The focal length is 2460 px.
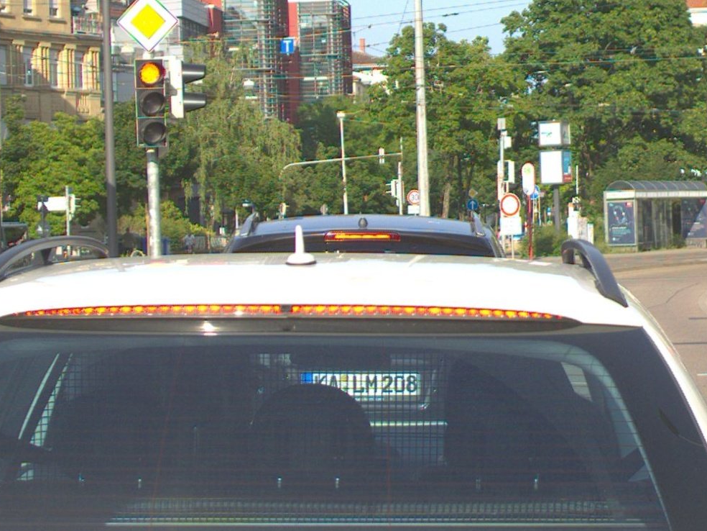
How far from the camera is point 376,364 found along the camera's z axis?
143 inches

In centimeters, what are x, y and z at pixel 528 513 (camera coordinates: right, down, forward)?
(27, 38, 381)

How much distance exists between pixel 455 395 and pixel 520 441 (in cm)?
25

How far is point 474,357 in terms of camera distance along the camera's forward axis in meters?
3.69

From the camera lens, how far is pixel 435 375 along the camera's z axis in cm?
366

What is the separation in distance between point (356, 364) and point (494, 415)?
22 centimetres

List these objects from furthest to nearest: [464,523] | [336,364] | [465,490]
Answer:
[464,523] → [336,364] → [465,490]

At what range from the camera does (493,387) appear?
3721 mm

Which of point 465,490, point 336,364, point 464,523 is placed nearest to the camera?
point 465,490

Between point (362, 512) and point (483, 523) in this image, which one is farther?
point (483, 523)

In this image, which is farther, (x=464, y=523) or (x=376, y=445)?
(x=464, y=523)

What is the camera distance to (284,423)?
3.50 metres

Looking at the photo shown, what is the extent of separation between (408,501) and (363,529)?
0.10m

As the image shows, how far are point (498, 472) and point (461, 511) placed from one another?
0.10 meters

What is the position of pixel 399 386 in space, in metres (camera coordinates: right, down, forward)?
(0.07, 0.18, 3.64)

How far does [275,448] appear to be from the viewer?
3.34 m

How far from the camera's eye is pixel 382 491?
3497mm

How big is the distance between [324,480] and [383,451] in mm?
92

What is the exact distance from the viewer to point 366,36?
54751 mm

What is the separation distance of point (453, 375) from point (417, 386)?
63 millimetres

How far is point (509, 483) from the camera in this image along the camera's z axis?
134 inches

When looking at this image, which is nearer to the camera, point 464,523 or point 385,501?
point 385,501

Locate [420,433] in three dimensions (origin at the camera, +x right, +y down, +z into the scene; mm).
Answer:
(97, 242, 3562)
